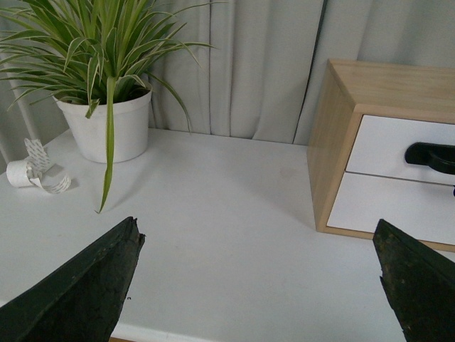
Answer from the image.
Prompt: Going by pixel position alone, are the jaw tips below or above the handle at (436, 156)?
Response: below

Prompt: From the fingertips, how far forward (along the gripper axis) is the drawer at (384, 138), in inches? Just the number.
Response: 9.5

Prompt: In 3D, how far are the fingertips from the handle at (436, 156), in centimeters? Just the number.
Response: 32.4

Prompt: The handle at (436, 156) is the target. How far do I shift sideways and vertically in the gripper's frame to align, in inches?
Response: right: 9.1; down: 3.0

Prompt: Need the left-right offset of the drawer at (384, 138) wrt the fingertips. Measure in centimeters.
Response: right: 18.3

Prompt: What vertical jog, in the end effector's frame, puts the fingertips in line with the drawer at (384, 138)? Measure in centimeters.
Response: down: 6.7

